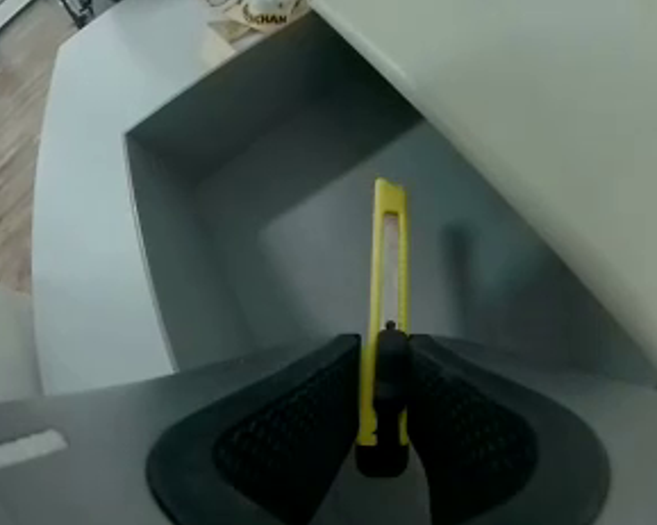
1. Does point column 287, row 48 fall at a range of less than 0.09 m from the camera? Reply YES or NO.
NO
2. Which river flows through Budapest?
The Danube
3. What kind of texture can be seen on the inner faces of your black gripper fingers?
A bumpy, grid-like texture
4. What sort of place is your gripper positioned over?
My gripper is over an open grey compartment, like a drawer or bin, with pale surfaces around it.
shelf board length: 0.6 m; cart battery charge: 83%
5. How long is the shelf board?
The shelf board is 0.6 m long.
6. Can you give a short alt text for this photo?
A black two-fingered gripper holds a slim yellow cutter above an empty grey compartment.
